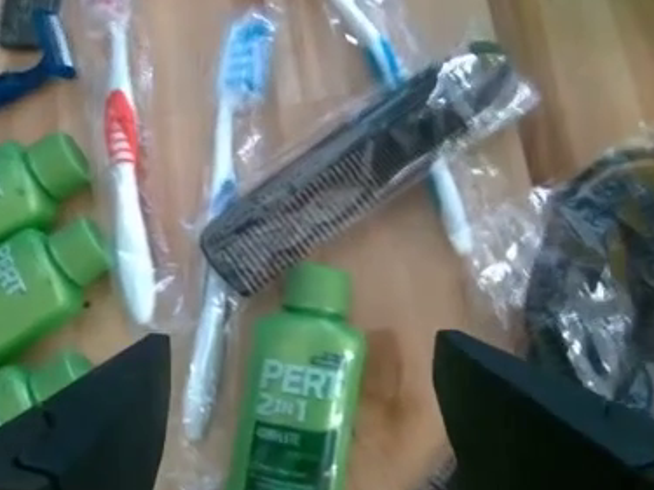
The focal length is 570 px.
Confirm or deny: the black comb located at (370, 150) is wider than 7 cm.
No.
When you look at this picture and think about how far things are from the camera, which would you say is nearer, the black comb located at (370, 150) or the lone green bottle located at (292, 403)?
lone green bottle
